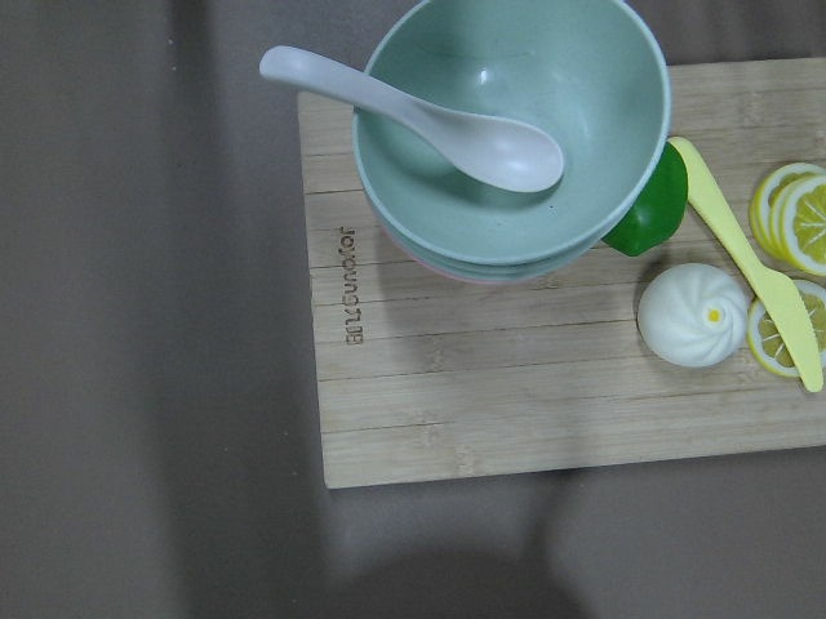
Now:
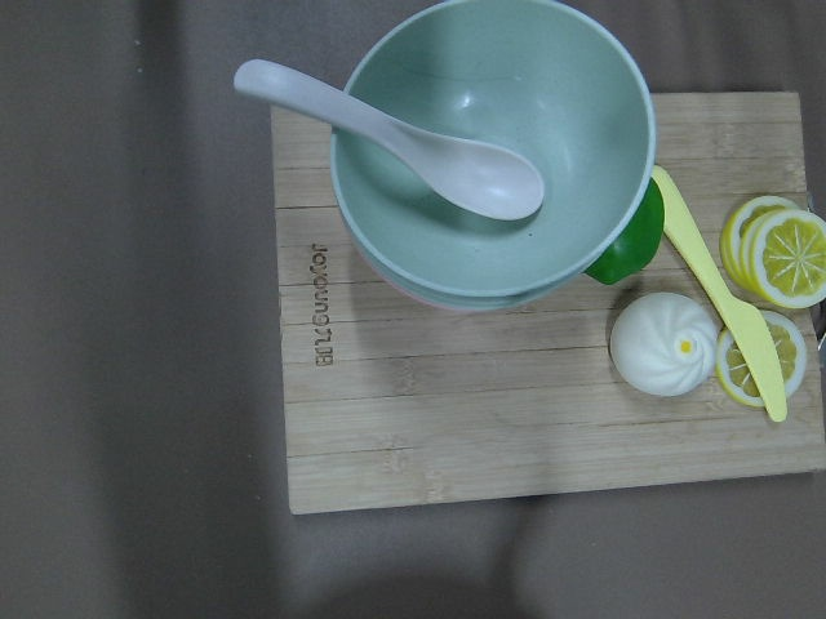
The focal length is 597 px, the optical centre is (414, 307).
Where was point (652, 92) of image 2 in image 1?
[672, 62]
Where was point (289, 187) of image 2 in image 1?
[317, 173]
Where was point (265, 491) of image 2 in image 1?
[301, 467]
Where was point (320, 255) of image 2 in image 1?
[348, 238]
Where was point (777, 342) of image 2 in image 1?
[811, 311]
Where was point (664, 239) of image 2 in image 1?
[689, 210]
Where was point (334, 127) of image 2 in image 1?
[356, 107]
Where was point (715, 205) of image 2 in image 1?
[743, 175]
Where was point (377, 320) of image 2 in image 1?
[405, 299]
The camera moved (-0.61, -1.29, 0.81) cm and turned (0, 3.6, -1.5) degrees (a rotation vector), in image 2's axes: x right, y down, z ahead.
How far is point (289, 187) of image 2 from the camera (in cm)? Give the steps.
Match in image 1: (317, 173)
Lens distortion: small
Without the rotation = (317, 173) rotated by (0, -3.6, 1.5) degrees = (282, 168)
Disparity in y = 168 - 187 = -19 px
Pixels from centre = 168 - 307 = -139 px
Depth = (focal length * move down - pixels from centre * move ahead) / disparity = (597 * (-1.29) - (-139) * 0.81) / (-19) = (-770.13 - (-112.59)) / (-19) = -657.54 / (-19) = 34.6 cm
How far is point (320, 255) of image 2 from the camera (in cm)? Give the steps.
Match in image 1: (348, 238)
Lens distortion: small
Without the rotation = (348, 238) rotated by (0, -3.6, 1.5) degrees = (312, 235)
Disparity in y = 235 - 255 = -20 px
Pixels from centre = 235 - 307 = -72 px
Depth = (focal length * move down - pixels from centre * move ahead) / disparity = (597 * (-1.29) - (-72) * 0.81) / (-20) = (-770.13 - (-58.32)) / (-20) = -711.81 / (-20) = 35.6 cm
